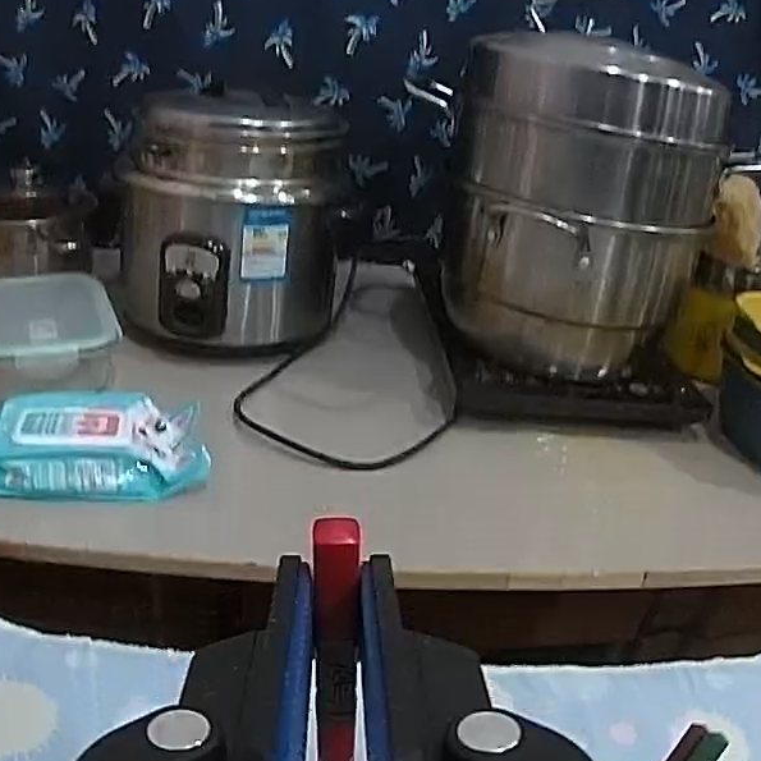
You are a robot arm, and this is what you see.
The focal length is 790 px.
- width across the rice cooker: 0.224 m
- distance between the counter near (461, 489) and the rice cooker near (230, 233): 0.327 m
